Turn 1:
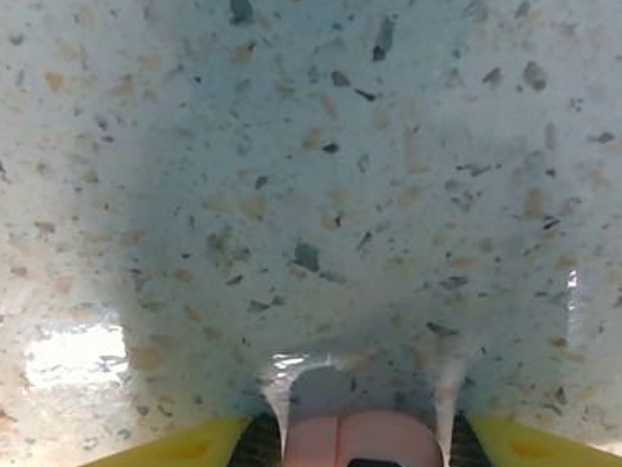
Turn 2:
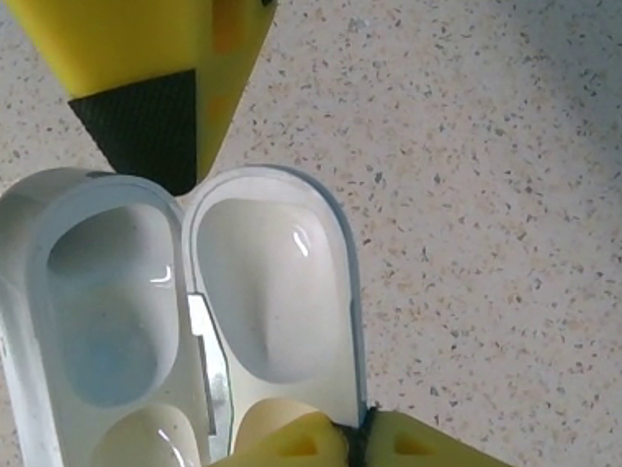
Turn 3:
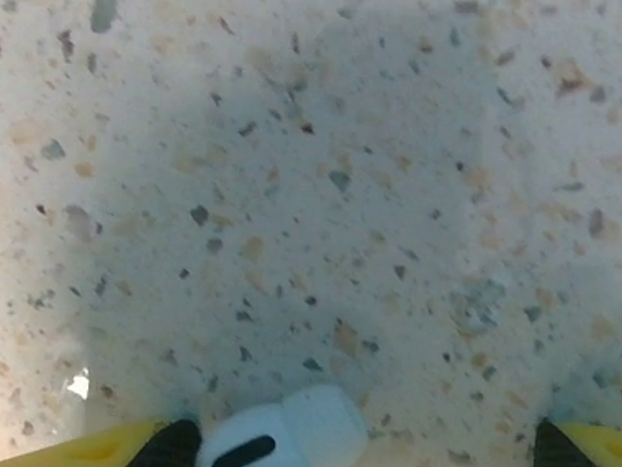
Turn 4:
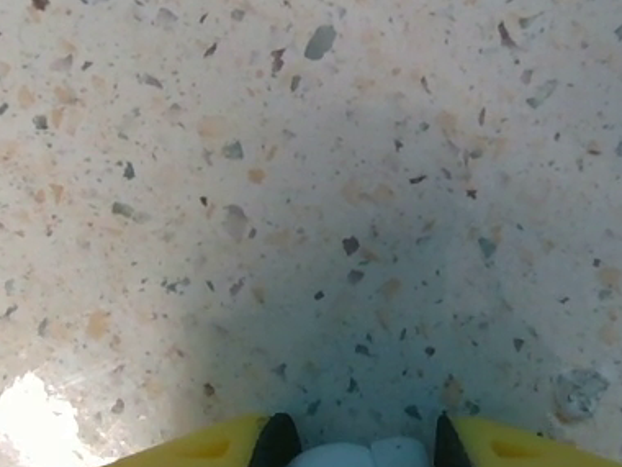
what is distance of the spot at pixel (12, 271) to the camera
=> 9.7 cm
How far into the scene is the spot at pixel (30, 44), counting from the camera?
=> 9.4 cm
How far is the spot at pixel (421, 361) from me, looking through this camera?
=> 9.4 cm
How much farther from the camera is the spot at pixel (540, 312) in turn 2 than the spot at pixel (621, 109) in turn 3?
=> 19.4 cm
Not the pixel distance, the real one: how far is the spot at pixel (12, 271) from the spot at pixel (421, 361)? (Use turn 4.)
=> 6.2 cm
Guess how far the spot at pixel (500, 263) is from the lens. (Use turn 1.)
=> 8.1 cm
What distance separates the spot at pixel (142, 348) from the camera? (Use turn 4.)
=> 9.7 cm
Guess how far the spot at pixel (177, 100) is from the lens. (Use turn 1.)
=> 7.4 cm
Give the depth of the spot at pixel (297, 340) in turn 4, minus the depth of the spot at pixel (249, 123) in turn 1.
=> 2.0 cm
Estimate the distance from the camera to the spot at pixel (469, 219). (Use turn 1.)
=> 7.9 cm
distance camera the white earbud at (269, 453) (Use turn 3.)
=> 8.6 cm
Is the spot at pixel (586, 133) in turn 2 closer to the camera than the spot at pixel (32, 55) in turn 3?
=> no
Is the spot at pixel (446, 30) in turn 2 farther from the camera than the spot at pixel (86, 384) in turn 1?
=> yes
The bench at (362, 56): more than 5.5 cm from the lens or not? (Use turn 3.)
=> yes
